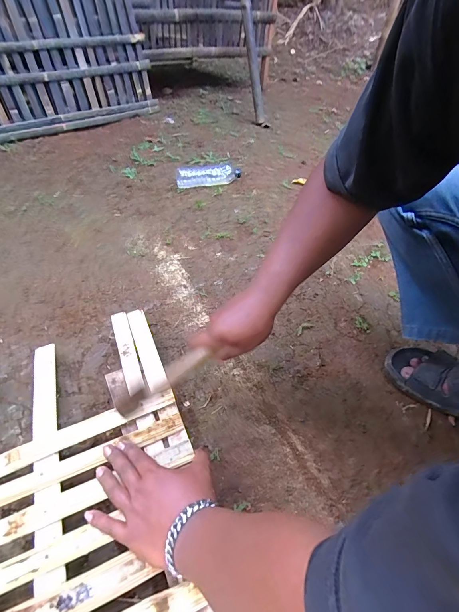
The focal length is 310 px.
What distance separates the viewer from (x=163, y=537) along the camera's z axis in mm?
335

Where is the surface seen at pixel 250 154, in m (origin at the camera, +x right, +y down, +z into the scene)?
(0.089, -0.643, 1.324)

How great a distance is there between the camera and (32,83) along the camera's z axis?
1.30 metres

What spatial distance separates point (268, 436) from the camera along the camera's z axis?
0.52 meters

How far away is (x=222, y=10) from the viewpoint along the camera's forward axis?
1707mm

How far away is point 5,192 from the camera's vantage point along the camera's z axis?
1063 millimetres

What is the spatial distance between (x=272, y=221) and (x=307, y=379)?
1.823 ft

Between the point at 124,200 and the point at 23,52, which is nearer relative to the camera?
the point at 124,200

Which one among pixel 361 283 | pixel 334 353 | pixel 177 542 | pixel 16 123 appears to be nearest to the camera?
pixel 177 542

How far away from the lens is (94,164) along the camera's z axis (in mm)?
1217

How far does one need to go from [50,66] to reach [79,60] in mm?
239

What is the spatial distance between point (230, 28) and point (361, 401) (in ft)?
7.12

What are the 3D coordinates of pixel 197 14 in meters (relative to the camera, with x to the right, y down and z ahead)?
(-0.167, -1.518, 1.630)

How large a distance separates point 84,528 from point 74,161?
125.2cm

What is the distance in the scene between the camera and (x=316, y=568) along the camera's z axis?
163 mm

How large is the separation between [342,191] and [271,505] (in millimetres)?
436

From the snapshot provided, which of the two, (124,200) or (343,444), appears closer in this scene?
(343,444)

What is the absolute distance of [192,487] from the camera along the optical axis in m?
0.37

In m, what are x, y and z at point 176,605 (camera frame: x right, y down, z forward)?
(-0.056, 0.316, 0.330)

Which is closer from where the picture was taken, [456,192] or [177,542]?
[177,542]

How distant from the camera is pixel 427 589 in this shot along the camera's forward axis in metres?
0.12

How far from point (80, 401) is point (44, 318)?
246mm

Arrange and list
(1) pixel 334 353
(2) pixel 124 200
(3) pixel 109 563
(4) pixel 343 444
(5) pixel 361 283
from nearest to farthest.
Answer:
(3) pixel 109 563 → (4) pixel 343 444 → (1) pixel 334 353 → (5) pixel 361 283 → (2) pixel 124 200
